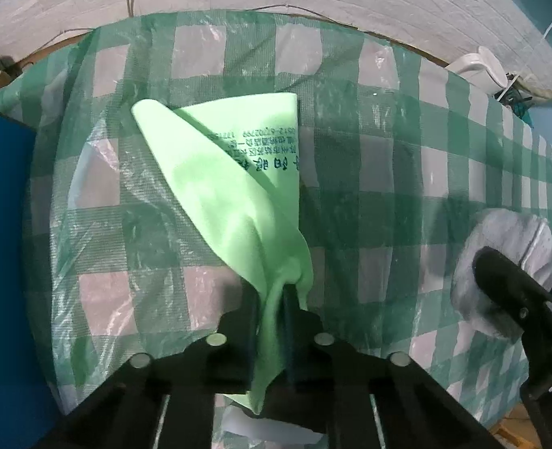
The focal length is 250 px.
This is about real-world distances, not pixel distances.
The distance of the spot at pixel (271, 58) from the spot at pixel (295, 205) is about 8.5 cm.
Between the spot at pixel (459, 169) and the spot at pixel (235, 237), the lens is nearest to the spot at pixel (235, 237).
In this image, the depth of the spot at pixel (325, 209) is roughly 13.5 cm.
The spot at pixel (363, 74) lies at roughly 12.9 cm from the camera.
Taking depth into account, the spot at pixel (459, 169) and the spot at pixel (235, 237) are 17.6 cm apart.
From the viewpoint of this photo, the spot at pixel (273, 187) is 12.5 cm away.
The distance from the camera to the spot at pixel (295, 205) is 12.8 cm.
